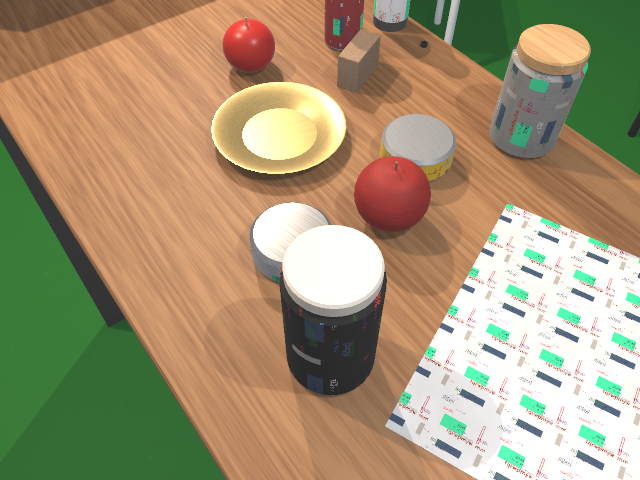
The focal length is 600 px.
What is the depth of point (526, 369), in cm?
55.0
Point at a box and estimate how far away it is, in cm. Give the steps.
Pixel: (358, 60)
Endpoints: (338, 86), (377, 34)
Span in pixels = √((377 − 338)² + (86 − 34)²) = 65 px
Actual span ≈ 8.3 cm
Depth = focal length × actual span / span in pixels = 600 × 8.3 / 65 = 76.6 cm
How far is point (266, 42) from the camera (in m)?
0.773
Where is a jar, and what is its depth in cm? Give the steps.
Pixel: (332, 307)
Endpoints: (282, 310), (382, 310)
Span in pixels = 382 − 282 = 100 px
Actual span ≈ 7.5 cm
Depth = focal length × actual span / span in pixels = 600 × 7.5 / 100 = 45.0 cm
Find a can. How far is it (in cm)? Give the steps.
Pixel: (420, 143)
Endpoints: (385, 127), (452, 159)
Span in pixels = √((452 − 385)² + (159 − 127)²) = 74 px
Actual span ≈ 8.7 cm
Depth = focal length × actual span / span in pixels = 600 × 8.7 / 74 = 70.5 cm
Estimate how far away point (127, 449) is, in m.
1.428
